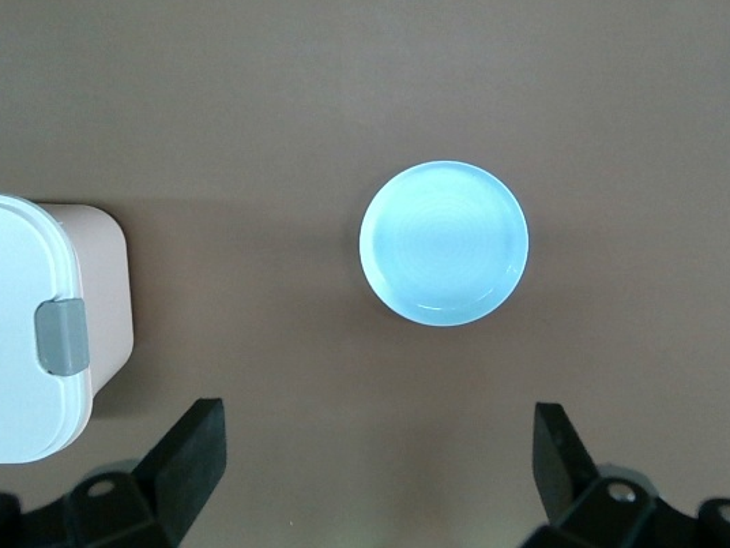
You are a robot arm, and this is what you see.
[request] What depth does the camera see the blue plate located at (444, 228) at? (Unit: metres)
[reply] 0.587 metres
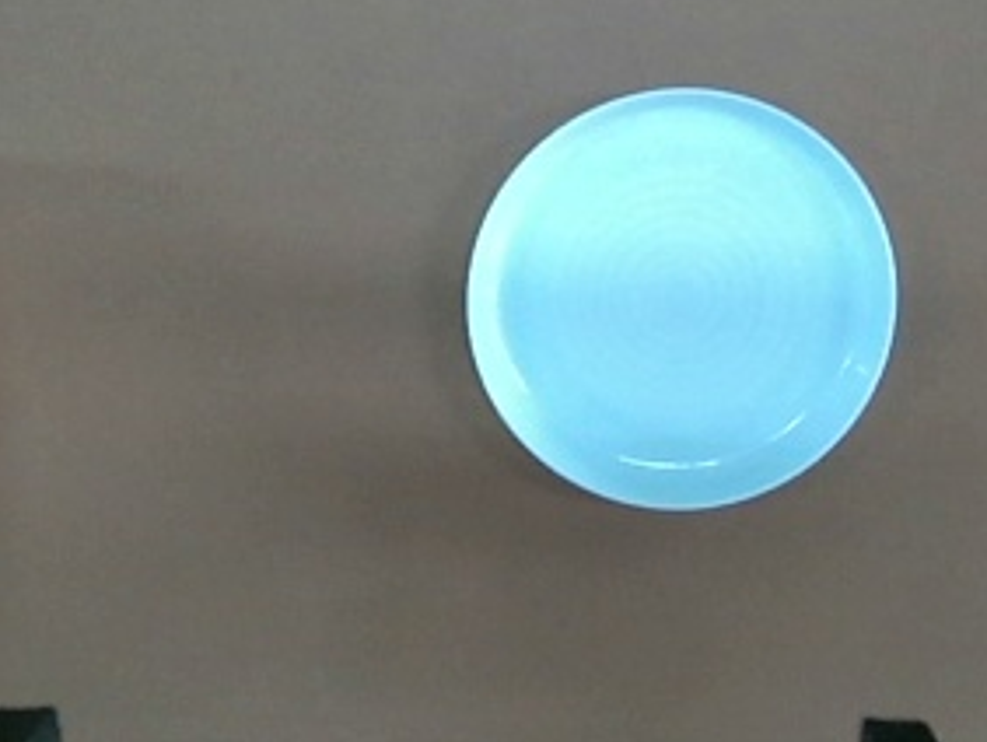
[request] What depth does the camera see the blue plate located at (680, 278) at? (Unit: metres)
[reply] 0.594 metres
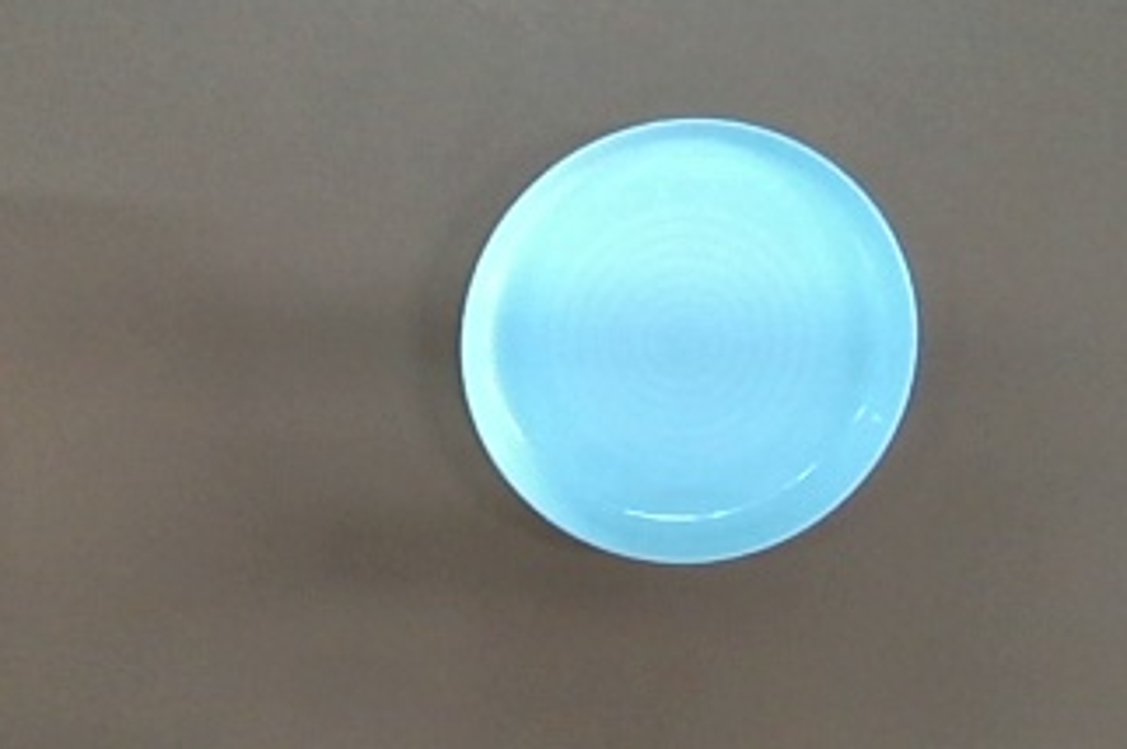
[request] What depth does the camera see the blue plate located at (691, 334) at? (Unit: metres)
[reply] 0.563 metres
